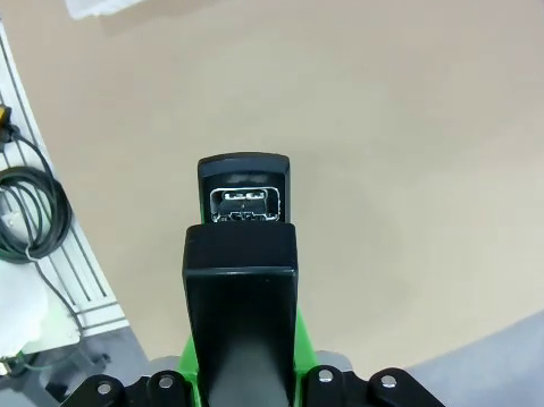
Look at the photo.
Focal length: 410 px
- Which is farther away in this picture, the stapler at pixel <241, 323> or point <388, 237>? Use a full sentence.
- Between the stapler at pixel <241, 323> and point <388, 237>, the object deeper in the scene is point <388, 237>.
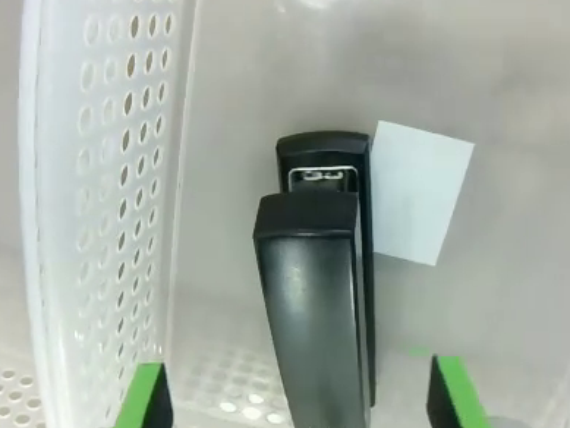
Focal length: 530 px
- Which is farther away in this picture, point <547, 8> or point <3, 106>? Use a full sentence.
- Between point <547, 8> and point <3, 106>, the object deeper in the scene is point <3, 106>.
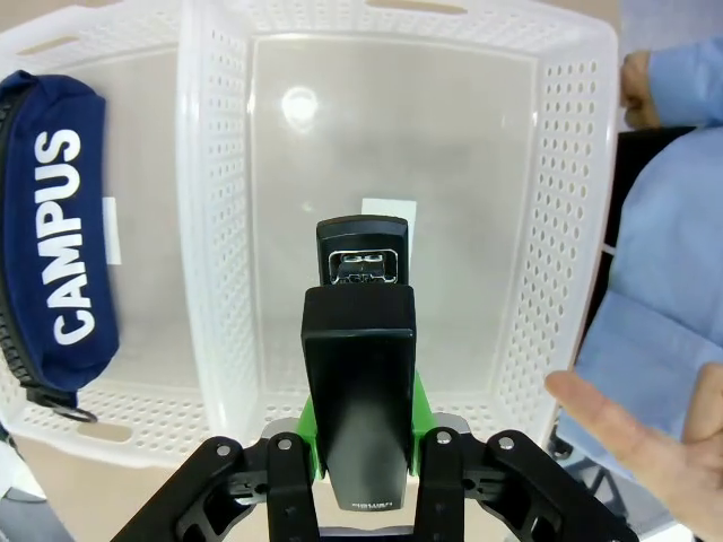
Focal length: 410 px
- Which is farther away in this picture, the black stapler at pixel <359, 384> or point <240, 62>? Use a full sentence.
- Between the black stapler at pixel <359, 384> and point <240, 62>, the object deeper in the scene is point <240, 62>.
